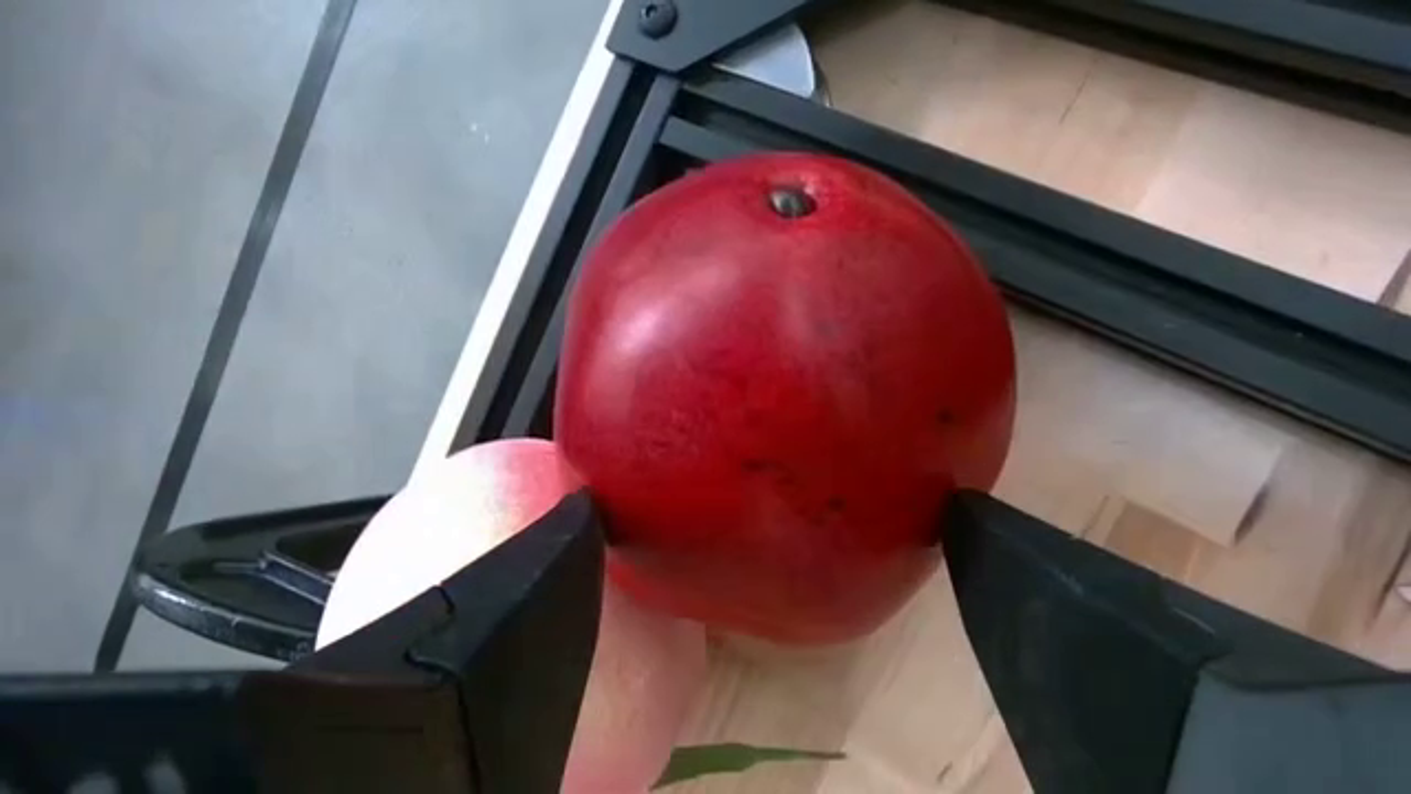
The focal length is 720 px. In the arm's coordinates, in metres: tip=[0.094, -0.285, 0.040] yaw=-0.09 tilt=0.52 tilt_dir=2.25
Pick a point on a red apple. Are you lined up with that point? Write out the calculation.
Red apple: pixel (783, 398)
Where the gripper would land: (789, 518)
Gap right in the picture ≈ 0.004 m
Gap up in the picture ≈ 0.018 m
Picture right, in the arm's axes = (cos(yaw), sin(yaw)) = (cos(-0.09), sin(-0.09)) = (0.996, -0.090)
Picture up, in the arm's axes = (-sin(yaw), cos(yaw)) = (0.090, 0.996)
Move = gap right · picture right + gap up · picture up = 0.004 · (0.996, -0.090) + 0.018 · (0.090, 0.996) = (0.006, 0.018) m
Goal = tip + move = (0.094, -0.285) + (0.006, 0.018) = (0.100, -0.267) m
Distance to move = √(0.006² + 0.018²) = 0.019 m
Lined up (within 0.02 m)? 0.019 < 0.02, so yes
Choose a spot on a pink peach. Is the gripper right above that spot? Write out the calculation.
Pink peach: pixel (468, 503)
Where the gripper would land: (789, 518)
Gap right in the picture ≈ -0.054 m
Gap up in the picture ≈ 0.000 m
Picture right, in the arm's axes = (cos(yaw), sin(yaw)) = (cos(-0.09), sin(-0.09)) = (0.996, -0.090)
Picture up, in the arm's axes = (-sin(yaw), cos(yaw)) = (0.090, 0.996)
Move = gap right · picture right + gap up · picture up = -0.054 · (0.996, -0.090) + 0.000 · (0.090, 0.996) = (-0.054, 0.005) m
Goal = tip + move = (0.094, -0.285) + (-0.054, 0.005) = (0.040, -0.280) m
Distance to move = √((-0.054)² + 0.005²) = 0.054 m
Lined up (within 0.02 m)? 0.054 ≥ 0.02, so no
